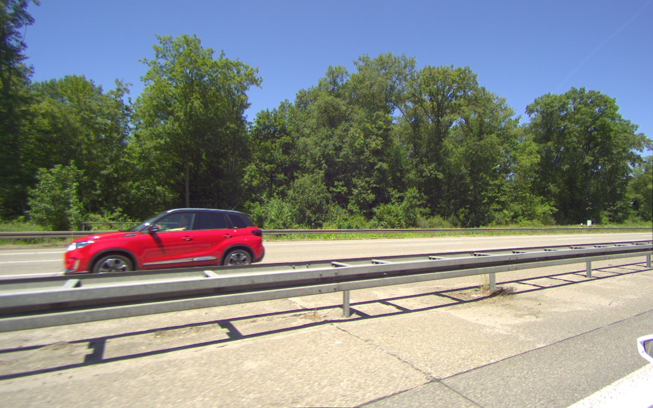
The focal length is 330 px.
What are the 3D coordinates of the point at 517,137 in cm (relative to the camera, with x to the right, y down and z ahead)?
(4146, -1456, 7384)

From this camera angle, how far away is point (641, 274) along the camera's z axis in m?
8.69

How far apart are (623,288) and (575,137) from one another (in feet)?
266

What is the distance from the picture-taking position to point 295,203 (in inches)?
1710

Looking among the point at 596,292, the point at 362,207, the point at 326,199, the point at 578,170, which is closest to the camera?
the point at 596,292

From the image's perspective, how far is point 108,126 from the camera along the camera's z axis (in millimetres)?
36853

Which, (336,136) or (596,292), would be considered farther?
(336,136)

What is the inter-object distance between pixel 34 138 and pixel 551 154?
85.7m

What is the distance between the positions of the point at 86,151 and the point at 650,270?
49.5 m

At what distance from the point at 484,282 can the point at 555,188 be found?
76174mm

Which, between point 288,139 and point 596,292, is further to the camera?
point 288,139

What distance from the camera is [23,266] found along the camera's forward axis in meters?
9.32

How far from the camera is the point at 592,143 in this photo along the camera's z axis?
69.5 meters

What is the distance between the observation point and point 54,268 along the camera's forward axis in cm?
895

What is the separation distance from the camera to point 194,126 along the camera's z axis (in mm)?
39643

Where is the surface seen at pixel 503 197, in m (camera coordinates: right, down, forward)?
(31.74, -1.53, 61.04)

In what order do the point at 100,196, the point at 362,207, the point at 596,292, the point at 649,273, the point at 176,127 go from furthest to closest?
the point at 362,207, the point at 176,127, the point at 100,196, the point at 649,273, the point at 596,292

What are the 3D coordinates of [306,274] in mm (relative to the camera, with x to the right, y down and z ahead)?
(-273, 807, 4103)

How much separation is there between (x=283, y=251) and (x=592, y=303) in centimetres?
638

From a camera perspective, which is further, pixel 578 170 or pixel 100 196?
pixel 578 170

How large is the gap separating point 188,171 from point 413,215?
33.1m

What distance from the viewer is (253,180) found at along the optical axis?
178ft

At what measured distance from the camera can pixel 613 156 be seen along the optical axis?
65261 mm
